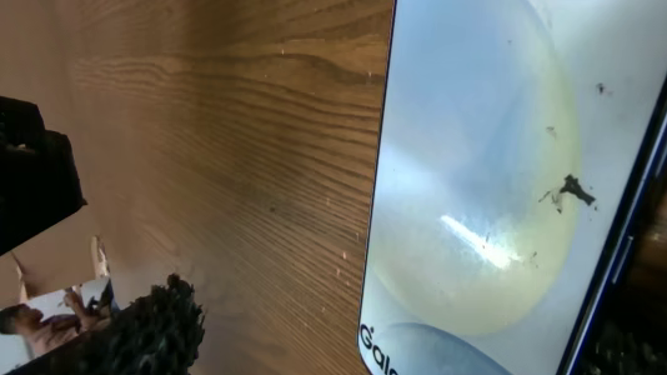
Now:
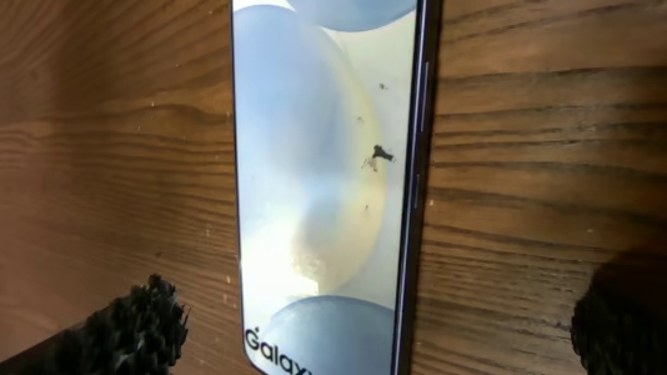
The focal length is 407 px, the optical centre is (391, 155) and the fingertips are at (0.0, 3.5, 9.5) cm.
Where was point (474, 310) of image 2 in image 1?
out of view
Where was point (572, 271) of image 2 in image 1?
out of view
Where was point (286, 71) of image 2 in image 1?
[458, 41]
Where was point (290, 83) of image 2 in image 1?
[462, 61]
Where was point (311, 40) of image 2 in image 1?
[501, 4]
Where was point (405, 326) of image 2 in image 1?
out of view
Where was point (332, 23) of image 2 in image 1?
out of view
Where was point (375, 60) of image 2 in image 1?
[598, 45]
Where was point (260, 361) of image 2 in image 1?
[370, 362]
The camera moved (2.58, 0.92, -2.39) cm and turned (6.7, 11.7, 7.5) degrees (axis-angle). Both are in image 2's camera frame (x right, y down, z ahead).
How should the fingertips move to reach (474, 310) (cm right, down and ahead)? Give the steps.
Match in image 1: out of view, so can't triangulate
Estimated depth ≈ 11.6 cm
Right of the camera = (x − centre x) × depth ÷ focal length = (474 − 391) × 11.6 ÷ 407 = 2.4 cm
Down from the camera = (y − centre y) × depth ÷ focal length = (310 − 155) × 11.6 ÷ 407 = 4.4 cm
Offset = (right, down, depth) − fingertips = (2.4, 4.4, 11.6) − (0.0, 3.5, 9.5) = (2.4, 0.9, 2.1) cm
Between the fingers? no
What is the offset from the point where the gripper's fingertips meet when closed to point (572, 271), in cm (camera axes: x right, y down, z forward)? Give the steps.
Match in image 1: out of view, so can't triangulate
Estimated depth ≈ 9.9 cm
Right of the camera = (x − centre x) × depth ÷ focal length = (572 − 391) × 9.9 ÷ 407 = 4.4 cm
Down from the camera = (y − centre y) × depth ÷ focal length = (271 − 155) × 9.9 ÷ 407 = 2.8 cm
Offset = (right, down, depth) − fingertips = (4.4, 2.8, 9.9) − (0.0, 3.5, 9.5) = (4.4, -0.7, 0.4) cm
Between the fingers? maybe
